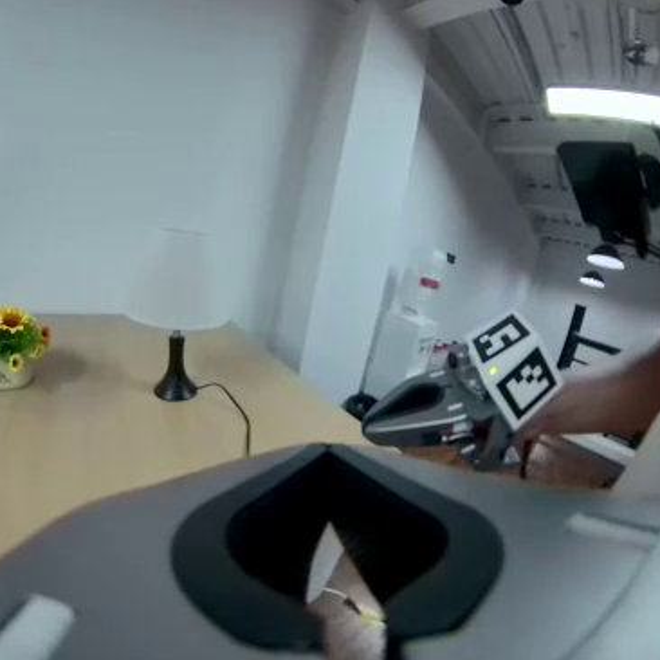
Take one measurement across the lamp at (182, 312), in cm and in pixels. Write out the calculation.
True span ≈ 15.4 cm
Opposite edges: (137, 321), (221, 306)
Span in the image = √((221 - 137)² + (321 - 306)²) = 85 px
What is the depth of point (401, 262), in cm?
201.0
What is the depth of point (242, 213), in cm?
115.3
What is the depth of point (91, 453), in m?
0.34
